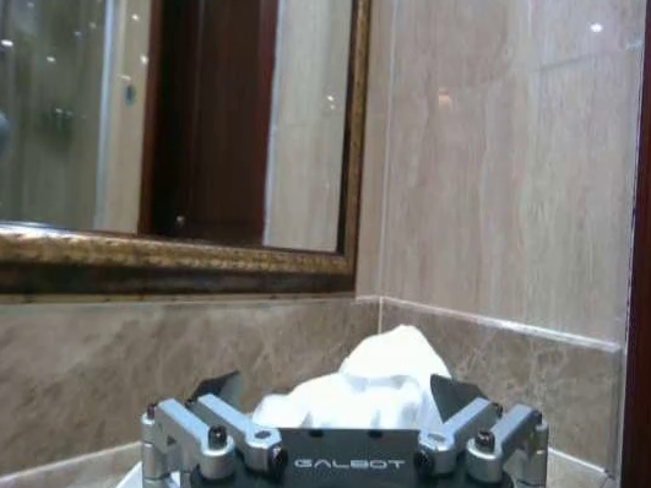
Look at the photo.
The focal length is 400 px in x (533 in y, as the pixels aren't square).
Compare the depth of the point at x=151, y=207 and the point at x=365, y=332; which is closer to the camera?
That's the point at x=365, y=332.
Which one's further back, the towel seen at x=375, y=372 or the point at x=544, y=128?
The point at x=544, y=128 is farther.
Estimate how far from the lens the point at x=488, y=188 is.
Looks like 62.5 cm.
